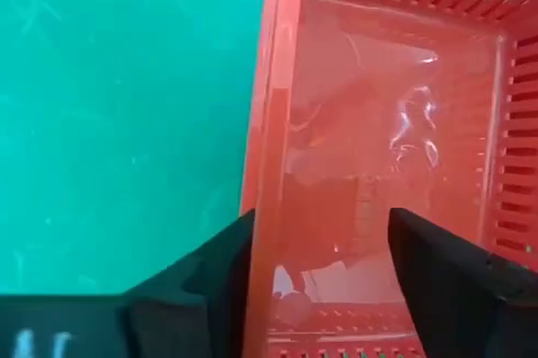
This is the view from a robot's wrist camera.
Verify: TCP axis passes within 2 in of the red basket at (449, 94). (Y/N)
N
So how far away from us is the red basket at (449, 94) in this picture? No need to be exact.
The distance from the camera to the red basket at (449, 94) is 6 in.
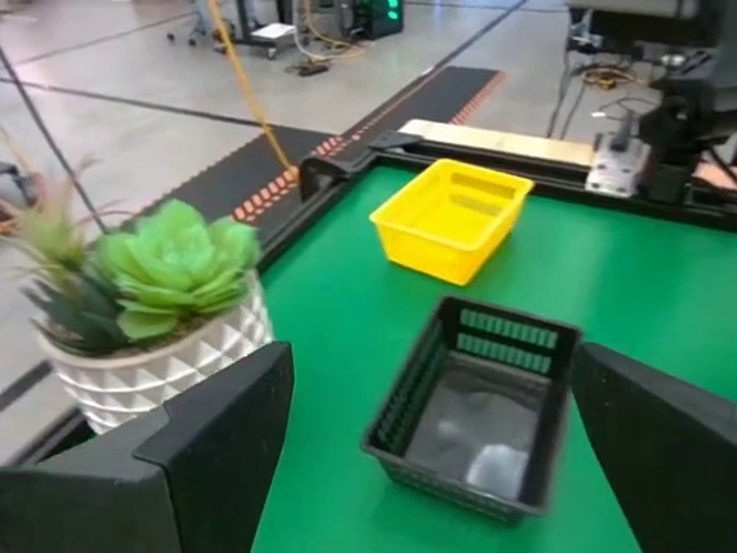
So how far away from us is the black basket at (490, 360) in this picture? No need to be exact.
The distance from the camera to the black basket at (490, 360) is 16 in.
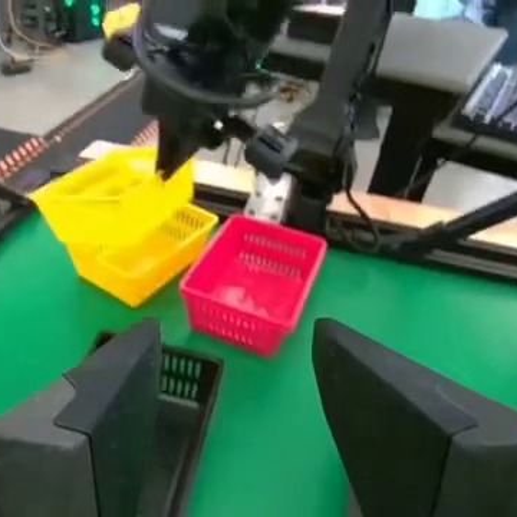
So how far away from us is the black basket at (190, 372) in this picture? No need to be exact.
The distance from the camera to the black basket at (190, 372) is 16 in.
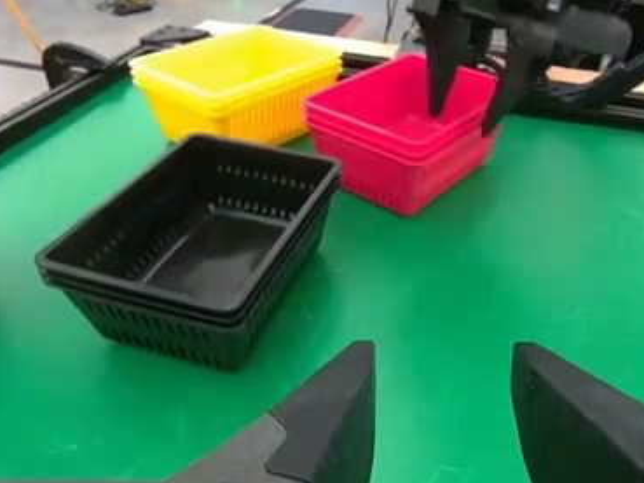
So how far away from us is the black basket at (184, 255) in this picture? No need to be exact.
The distance from the camera to the black basket at (184, 255) is 15 in.
